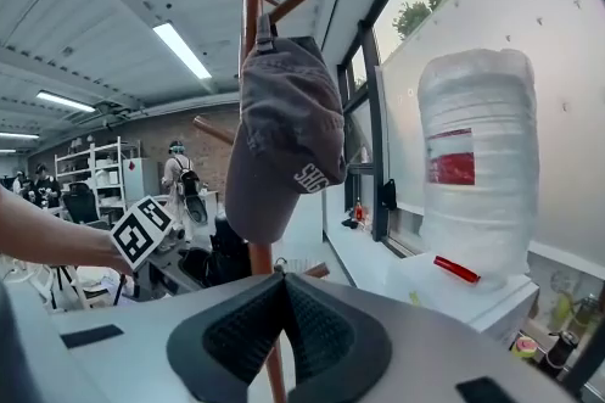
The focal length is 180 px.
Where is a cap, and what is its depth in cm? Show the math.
Position in the image: (287, 151)
Edge pixels: (240, 126), (344, 140)
Size in the image = sqrt((344 - 240)**2 + (140 - 126)**2) = 105 px
Physical size ~ 10.0 cm
Depth = focal length * physical size / size in the image = 180 * 10.0 / 105 = 17.1 cm
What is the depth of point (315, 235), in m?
2.739
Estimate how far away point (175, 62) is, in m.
2.333
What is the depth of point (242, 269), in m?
0.250
